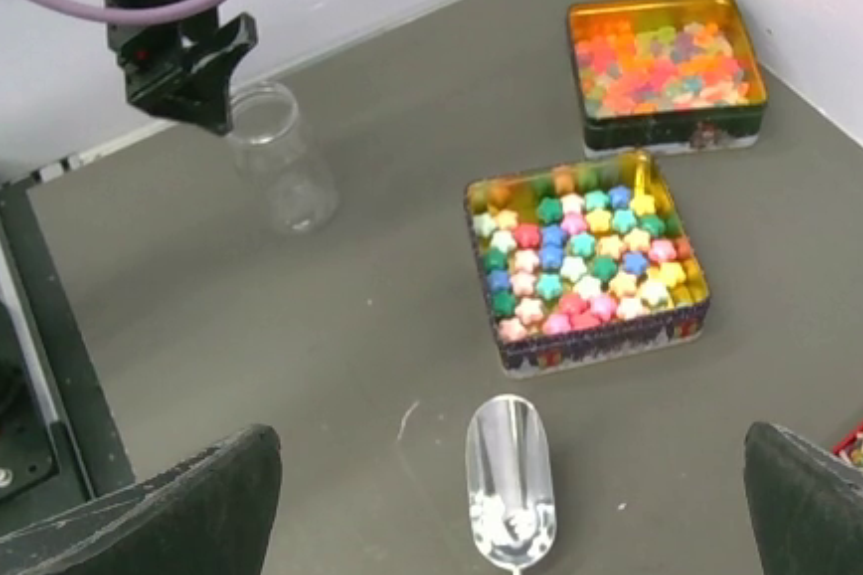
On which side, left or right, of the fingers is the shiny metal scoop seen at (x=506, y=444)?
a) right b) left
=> b
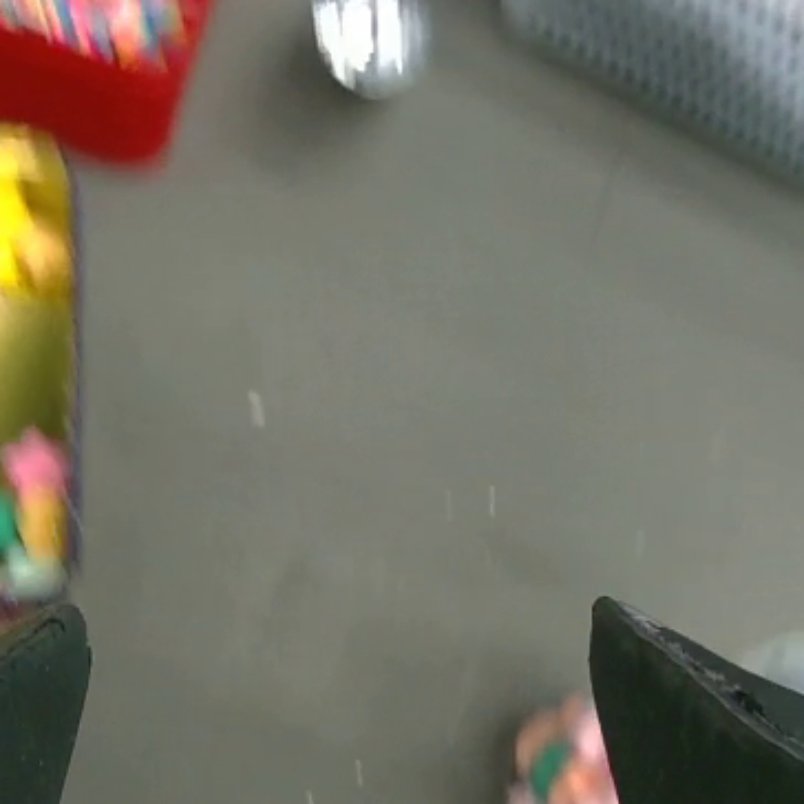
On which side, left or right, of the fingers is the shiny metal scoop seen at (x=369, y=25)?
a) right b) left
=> a
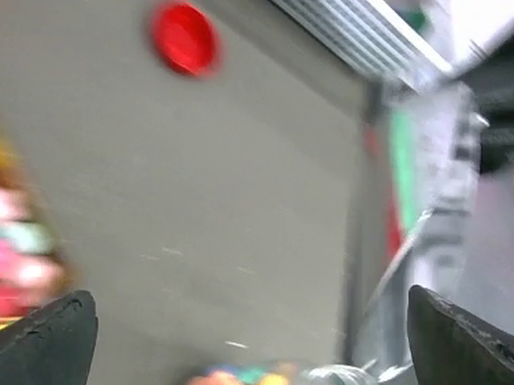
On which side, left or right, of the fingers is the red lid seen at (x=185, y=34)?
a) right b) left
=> b
